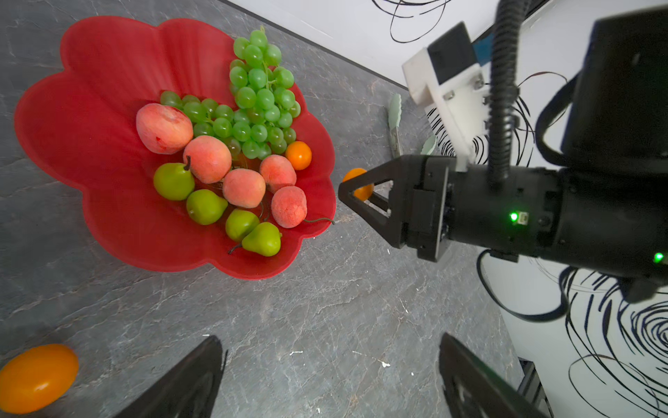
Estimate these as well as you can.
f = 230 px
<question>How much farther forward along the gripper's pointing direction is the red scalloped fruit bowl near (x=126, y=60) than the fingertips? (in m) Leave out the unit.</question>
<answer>0.176</answer>
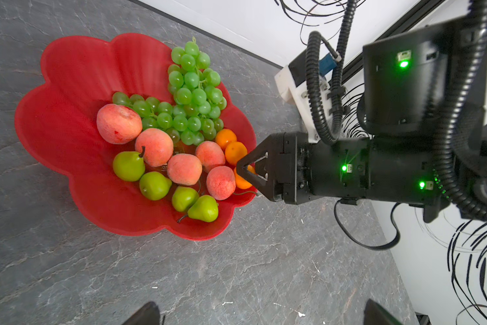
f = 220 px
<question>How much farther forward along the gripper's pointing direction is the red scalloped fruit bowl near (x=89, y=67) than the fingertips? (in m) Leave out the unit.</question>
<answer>0.205</answer>
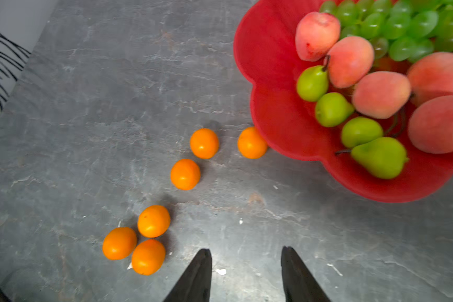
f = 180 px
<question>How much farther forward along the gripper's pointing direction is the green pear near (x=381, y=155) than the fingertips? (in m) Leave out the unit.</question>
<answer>0.057</answer>
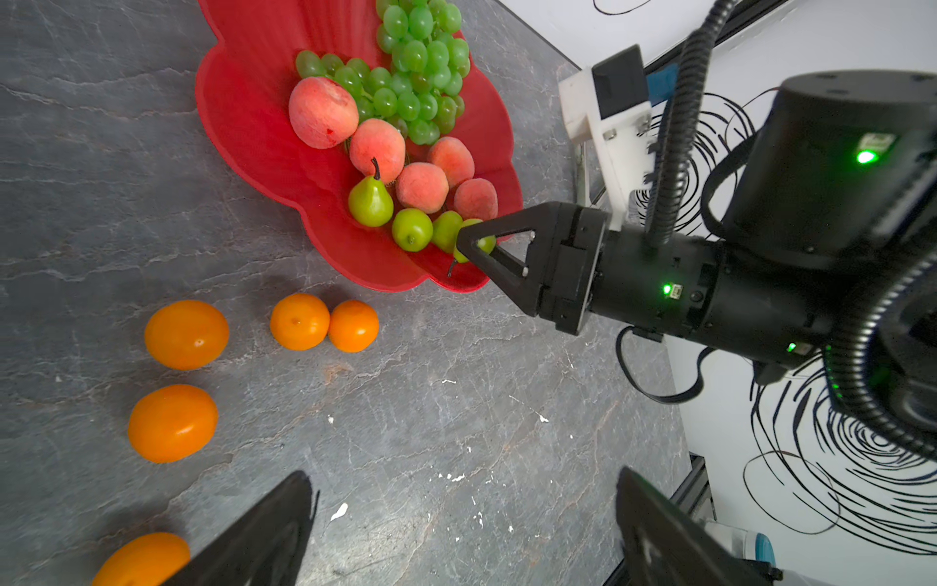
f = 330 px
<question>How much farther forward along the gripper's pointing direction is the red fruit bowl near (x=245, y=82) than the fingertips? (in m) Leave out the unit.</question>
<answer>0.165</answer>
